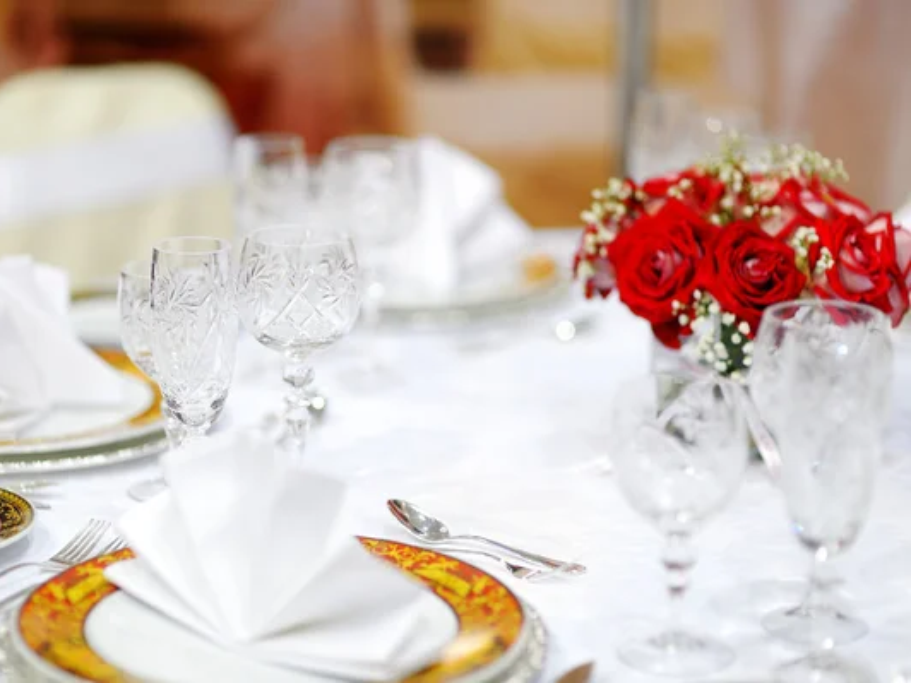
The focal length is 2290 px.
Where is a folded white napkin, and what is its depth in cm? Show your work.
Position in the image: (24, 351)
Endpoints: (14, 257), (33, 421)
Size in the image = sqrt((33 - 14)**2 + (421 - 257)**2) = 165 px
Physical size ~ 12.8 cm
Depth = focal length * physical size / size in the image = 2290 * 12.8 / 165 = 177.6 cm
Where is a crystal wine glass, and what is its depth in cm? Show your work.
Position in the image: (824, 440)
Endpoints: (821, 642), (824, 303)
Size in the image = sqrt((824 - 821)**2 + (642 - 303)**2) = 339 px
Physical size ~ 20.4 cm
Depth = focal length * physical size / size in the image = 2290 * 20.4 / 339 = 137.8 cm
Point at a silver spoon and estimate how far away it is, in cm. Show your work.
Position in the image: (444, 536)
Endpoints: (387, 507), (584, 572)
Size in the image = sqrt((584 - 387)**2 + (572 - 507)**2) = 207 px
Physical size ~ 14.2 cm
Depth = focal length * physical size / size in the image = 2290 * 14.2 / 207 = 157.1 cm
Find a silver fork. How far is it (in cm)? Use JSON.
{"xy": [47, 565], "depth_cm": 147.9}
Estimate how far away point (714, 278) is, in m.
1.68
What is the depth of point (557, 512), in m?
1.62
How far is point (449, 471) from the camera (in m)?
1.71
